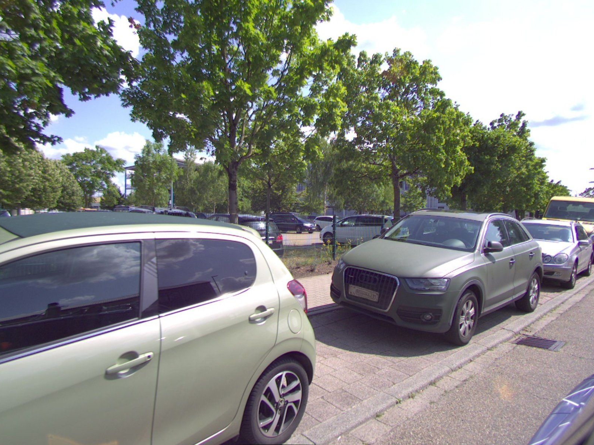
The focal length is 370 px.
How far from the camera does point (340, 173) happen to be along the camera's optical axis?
16.6 meters

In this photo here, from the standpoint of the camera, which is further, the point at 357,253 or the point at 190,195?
the point at 190,195

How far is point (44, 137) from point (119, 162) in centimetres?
7155

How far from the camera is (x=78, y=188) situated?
6128 cm

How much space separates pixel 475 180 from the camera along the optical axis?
21851 millimetres

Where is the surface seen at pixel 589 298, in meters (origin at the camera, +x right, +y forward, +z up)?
(5.77, 7.60, -1.44)

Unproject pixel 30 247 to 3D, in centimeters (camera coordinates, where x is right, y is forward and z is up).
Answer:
(-113, 151, -10)

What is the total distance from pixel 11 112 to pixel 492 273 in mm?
8502

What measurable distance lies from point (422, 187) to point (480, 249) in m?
10.9

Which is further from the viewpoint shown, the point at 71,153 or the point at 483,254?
the point at 71,153

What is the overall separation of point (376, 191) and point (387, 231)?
113 feet

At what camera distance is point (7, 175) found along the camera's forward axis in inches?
881

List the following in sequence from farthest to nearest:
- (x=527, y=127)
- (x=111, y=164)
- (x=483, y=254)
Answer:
1. (x=111, y=164)
2. (x=527, y=127)
3. (x=483, y=254)

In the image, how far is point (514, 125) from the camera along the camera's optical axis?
84.5 ft

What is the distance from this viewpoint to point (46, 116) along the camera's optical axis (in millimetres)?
8543

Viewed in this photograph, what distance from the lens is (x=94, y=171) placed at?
70.9m

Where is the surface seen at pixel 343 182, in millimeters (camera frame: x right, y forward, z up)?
(1975, 15715, 1629)

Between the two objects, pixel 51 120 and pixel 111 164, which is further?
pixel 111 164

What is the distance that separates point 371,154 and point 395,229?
9760mm

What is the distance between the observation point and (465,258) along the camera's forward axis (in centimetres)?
464

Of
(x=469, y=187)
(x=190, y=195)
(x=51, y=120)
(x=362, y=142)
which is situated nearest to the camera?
(x=51, y=120)

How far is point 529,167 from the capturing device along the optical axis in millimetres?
26338

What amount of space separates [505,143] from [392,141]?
35.5 feet
